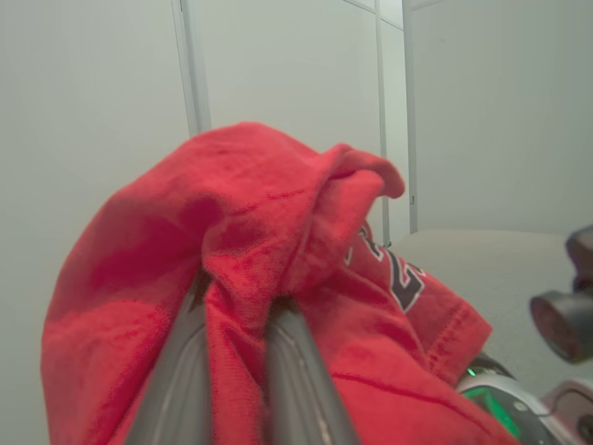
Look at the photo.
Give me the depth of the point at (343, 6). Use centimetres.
Approximately 135.0 centimetres.
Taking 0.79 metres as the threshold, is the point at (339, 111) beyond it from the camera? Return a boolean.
True
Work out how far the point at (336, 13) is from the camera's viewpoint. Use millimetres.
Approximately 1311 millimetres.
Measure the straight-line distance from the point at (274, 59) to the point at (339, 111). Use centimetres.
Approximately 40.0 centimetres.
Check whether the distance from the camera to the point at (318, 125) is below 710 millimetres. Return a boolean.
False
